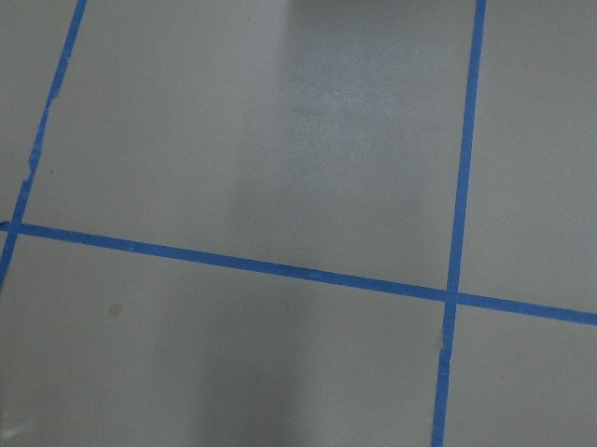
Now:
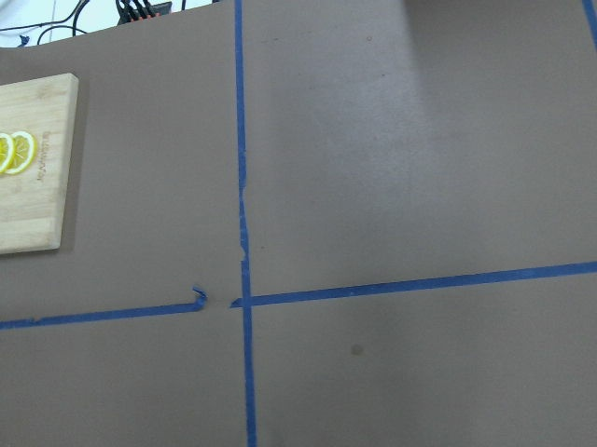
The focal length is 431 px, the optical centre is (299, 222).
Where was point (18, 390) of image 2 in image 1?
out of view
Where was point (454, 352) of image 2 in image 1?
[214, 337]
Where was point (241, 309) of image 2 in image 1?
[5, 234]
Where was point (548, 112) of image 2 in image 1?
[398, 114]
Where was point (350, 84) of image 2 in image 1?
[210, 17]
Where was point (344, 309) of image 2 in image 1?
[117, 263]
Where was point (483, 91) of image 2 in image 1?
[343, 71]
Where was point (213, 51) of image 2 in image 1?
out of view
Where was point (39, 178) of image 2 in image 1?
out of view
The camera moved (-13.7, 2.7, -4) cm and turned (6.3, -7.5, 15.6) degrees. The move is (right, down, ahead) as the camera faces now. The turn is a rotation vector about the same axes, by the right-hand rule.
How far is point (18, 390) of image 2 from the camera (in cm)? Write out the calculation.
Match in image 1: out of view, so can't triangulate
Estimated depth ≈ 49.0 cm
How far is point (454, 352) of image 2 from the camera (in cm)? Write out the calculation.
Match in image 1: (214, 337)
Lens distortion: small
Corrected for the turn = (214, 337) rotated by (-6.3, 7.5, -15.6) degrees = (310, 399)
Parallax in x = 310 - 454 = -144 px
Pixels from centre = 310 - 299 = 11 px
Depth = (focal length * move right - pixels from centre * move ahead) / parallax = (431 * (-13.7) - 11 * (-4)) / (-144) = (-5904.7 - (-44)) / (-144) = -5860.7 / (-144) = 40.7 cm
